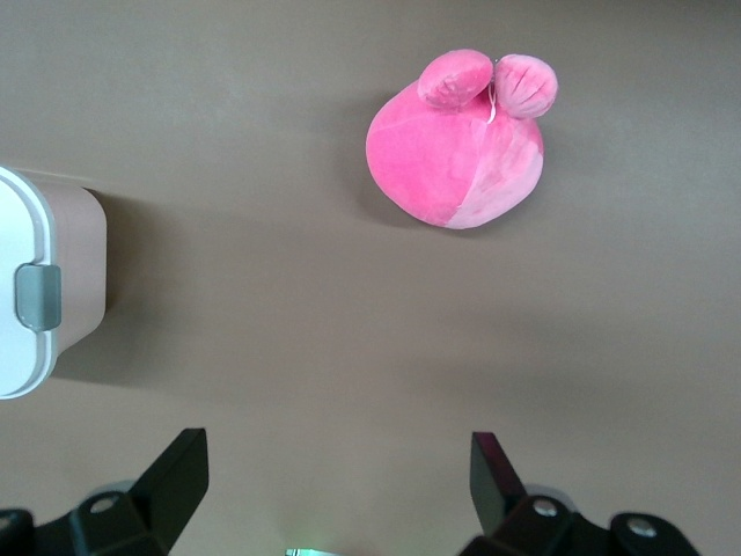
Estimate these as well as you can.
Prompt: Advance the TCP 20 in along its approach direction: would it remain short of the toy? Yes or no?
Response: no

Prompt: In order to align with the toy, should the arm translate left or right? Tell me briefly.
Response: Going by the photo, right.

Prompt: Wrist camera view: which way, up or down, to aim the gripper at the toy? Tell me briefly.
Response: Shift up.

